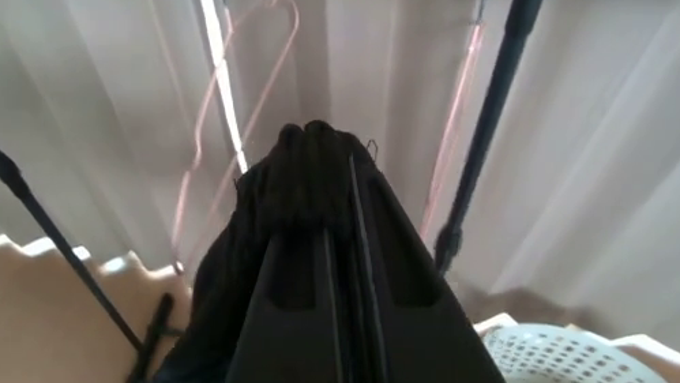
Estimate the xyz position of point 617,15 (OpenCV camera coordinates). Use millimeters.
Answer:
(368, -234, 619)

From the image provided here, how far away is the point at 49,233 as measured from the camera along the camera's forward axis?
2.748ft

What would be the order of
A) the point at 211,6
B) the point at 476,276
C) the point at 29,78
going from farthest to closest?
the point at 476,276
the point at 29,78
the point at 211,6

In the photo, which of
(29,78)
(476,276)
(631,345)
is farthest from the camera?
(631,345)

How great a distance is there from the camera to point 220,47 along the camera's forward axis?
0.75 metres

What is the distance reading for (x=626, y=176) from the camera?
2.775ft

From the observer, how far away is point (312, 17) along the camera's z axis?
2.203 ft

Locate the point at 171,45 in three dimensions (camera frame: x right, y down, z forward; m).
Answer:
(-0.298, -0.258, 0.763)

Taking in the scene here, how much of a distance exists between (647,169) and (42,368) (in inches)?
64.35

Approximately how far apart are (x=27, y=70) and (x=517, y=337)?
4.045 feet

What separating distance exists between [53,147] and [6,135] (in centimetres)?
12.7

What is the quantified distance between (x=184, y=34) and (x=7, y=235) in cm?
128.2

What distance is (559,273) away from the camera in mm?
1122

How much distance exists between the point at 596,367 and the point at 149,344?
1218 mm

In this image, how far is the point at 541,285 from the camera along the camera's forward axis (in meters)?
1.18

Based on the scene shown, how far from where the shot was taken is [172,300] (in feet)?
4.72

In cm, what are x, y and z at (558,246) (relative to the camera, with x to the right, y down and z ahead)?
(49.0, 12.3, 104.6)

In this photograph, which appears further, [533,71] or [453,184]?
[453,184]

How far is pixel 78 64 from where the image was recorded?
32.24 inches

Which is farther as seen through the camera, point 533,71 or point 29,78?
point 29,78

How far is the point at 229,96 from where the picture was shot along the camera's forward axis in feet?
2.71

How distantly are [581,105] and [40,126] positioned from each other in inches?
43.77

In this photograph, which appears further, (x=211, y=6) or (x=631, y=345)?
(x=631, y=345)
